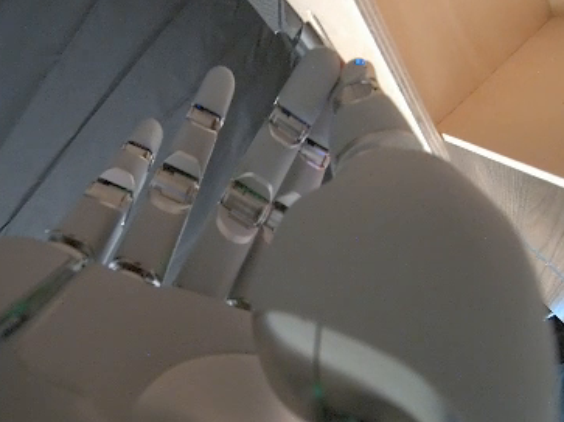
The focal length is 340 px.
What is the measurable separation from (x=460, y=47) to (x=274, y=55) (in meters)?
0.468

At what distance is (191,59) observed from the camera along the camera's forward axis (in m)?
0.560

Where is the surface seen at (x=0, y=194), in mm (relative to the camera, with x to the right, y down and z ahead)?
(-507, -27, 552)

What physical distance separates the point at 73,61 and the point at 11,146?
0.581ft

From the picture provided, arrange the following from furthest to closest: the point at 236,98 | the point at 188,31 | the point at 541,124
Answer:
the point at 236,98, the point at 188,31, the point at 541,124

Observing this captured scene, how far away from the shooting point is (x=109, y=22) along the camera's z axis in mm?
467

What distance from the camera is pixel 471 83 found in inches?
8.85

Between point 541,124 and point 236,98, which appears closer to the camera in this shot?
point 541,124

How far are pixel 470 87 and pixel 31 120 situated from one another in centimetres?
58.5

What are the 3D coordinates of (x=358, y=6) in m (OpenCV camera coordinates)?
(0.033, -0.087, 0.164)

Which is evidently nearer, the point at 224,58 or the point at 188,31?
the point at 188,31

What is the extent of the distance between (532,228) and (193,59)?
548 mm

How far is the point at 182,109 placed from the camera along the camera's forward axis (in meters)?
0.611

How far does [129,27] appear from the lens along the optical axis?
1.585ft

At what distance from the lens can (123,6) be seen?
46.3 centimetres

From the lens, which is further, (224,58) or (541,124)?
(224,58)

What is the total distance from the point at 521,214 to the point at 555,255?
63mm

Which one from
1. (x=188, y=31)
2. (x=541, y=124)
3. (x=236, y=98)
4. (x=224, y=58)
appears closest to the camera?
(x=541, y=124)

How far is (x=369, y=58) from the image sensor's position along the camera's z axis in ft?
0.659

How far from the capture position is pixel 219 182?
77.1 centimetres

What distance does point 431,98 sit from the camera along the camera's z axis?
0.217 m

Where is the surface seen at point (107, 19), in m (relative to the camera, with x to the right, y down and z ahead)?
(-0.253, -0.257, 0.463)

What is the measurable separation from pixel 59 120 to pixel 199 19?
10.81 inches
